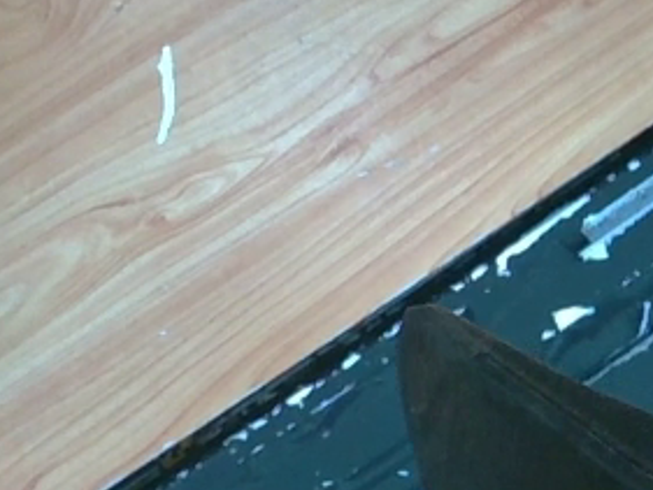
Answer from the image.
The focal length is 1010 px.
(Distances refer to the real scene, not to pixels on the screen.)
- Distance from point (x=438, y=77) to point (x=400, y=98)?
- 16 mm
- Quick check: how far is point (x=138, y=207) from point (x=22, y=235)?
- 42 mm
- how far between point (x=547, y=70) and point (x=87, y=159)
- 171 mm
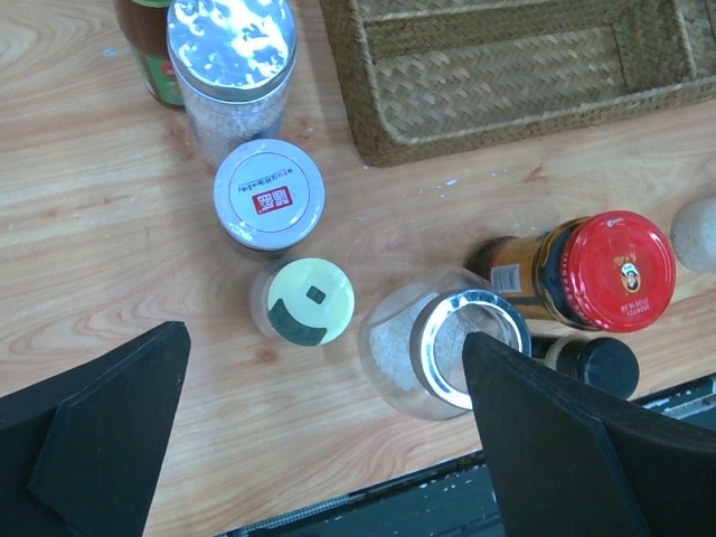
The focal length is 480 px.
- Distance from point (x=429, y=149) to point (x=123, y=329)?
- 250 mm
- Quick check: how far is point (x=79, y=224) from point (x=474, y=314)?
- 271 mm
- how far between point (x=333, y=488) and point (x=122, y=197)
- 262 mm
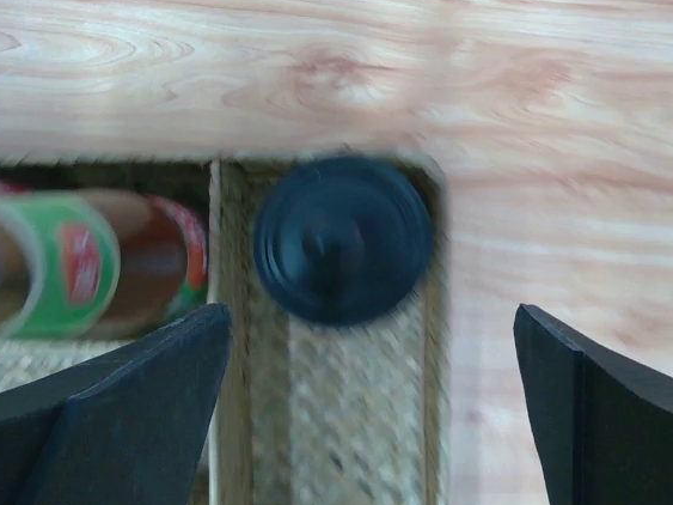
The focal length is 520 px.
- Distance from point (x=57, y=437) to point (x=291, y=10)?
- 264 mm
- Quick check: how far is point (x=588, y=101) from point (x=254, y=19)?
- 193 mm
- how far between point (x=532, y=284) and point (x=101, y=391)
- 241 mm
